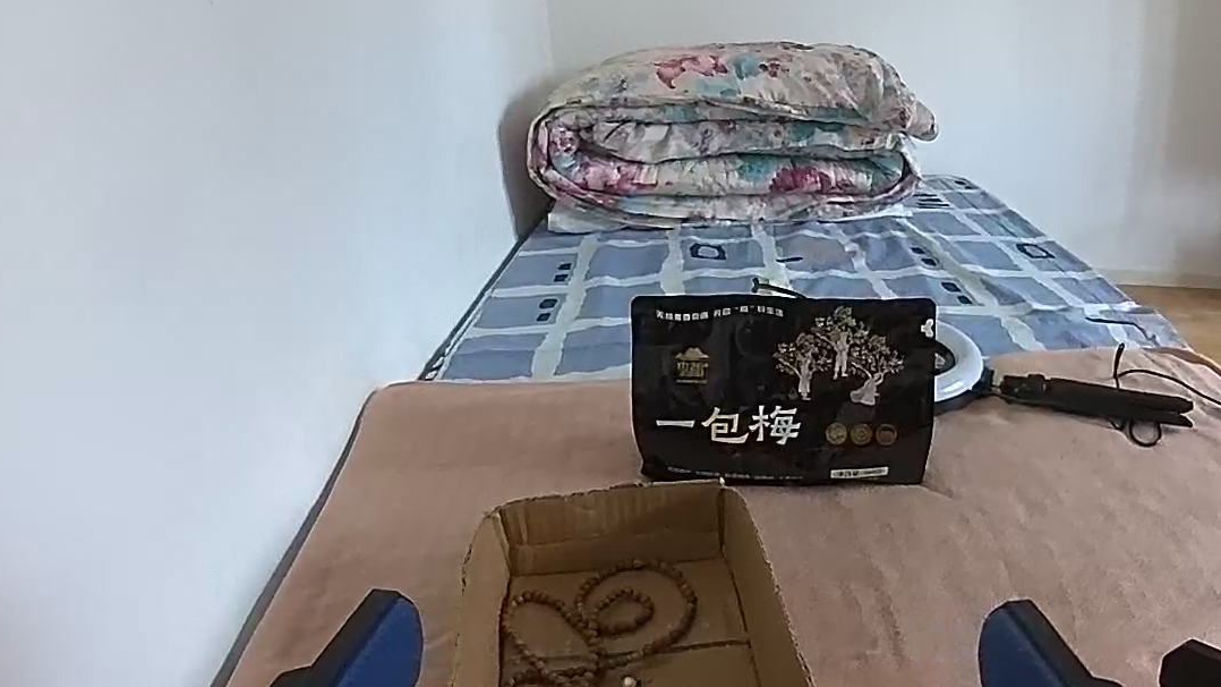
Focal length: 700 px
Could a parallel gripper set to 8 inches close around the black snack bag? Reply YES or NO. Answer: YES
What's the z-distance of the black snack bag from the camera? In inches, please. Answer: 21.1 inches
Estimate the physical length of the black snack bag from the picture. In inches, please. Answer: 9.2 inches
